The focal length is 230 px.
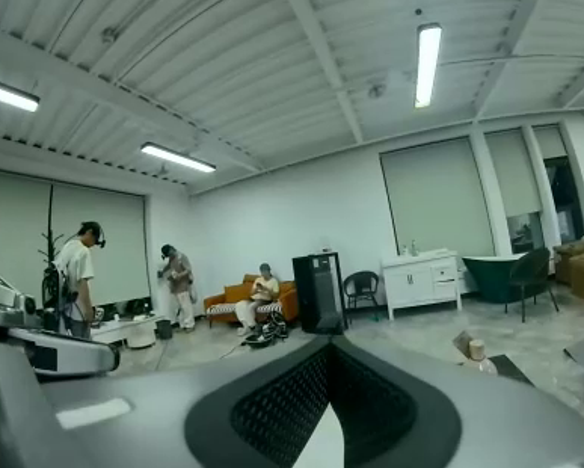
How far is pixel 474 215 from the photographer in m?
2.727

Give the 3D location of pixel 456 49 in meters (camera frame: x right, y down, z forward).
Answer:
(1.524, -1.859, 1.481)

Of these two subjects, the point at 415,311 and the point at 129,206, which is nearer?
the point at 415,311

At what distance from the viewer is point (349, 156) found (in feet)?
11.579

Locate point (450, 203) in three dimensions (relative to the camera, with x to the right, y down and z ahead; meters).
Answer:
(2.369, -0.472, 2.888)

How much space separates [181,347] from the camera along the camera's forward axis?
295.4 centimetres

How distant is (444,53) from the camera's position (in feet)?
5.168

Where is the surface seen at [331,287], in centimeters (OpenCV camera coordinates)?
(48.0, 67.8, 279.2)

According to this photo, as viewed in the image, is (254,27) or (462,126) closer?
(254,27)

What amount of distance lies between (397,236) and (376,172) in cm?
106.4

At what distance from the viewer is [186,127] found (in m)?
2.621

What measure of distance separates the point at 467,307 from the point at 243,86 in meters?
3.692

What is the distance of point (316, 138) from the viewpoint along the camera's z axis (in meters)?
3.384

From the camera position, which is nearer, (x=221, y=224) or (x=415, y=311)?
(x=415, y=311)

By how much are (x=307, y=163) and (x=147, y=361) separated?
146.53 inches

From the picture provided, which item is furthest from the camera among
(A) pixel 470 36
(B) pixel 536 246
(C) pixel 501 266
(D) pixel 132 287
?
(D) pixel 132 287

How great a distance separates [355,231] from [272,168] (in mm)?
1807

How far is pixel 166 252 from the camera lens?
400.1 cm

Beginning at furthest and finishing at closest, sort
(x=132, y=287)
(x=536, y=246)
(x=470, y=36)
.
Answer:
1. (x=132, y=287)
2. (x=536, y=246)
3. (x=470, y=36)

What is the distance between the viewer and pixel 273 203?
4.066 metres

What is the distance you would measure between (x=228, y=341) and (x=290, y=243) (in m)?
1.803

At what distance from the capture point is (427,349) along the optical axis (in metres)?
1.682

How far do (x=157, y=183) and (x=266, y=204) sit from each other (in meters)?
2.209
